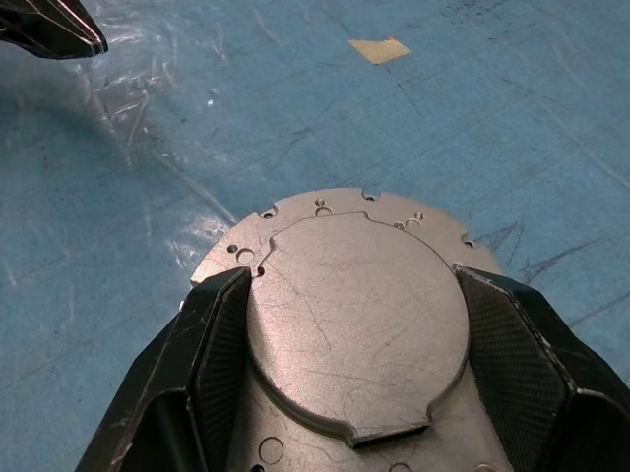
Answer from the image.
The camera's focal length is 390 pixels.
Query: Which object, the lid at pixel (355, 317) or the spot at (185, 241), has more distance to the camera?
Result: the spot at (185, 241)
Query: Which object, the spot at (224, 207) or the spot at (201, 417), has more distance to the camera?
Result: the spot at (224, 207)
Query: Which object, the spot at (196, 141) or the spot at (265, 37), has more distance to the camera?
Result: the spot at (265, 37)
Query: What's the distance from my viewpoint to the spot at (567, 79)? Measure in mm.
Result: approx. 195 millimetres
Query: Straight-line distance, the spot at (185, 241) to the lid at pixel (355, 317)? Measure in mm.
Result: approx. 93 millimetres
Query: Kindly provide the distance between the spot at (567, 79) and the spot at (224, 207). Measure in mm.
Result: approx. 183 millimetres
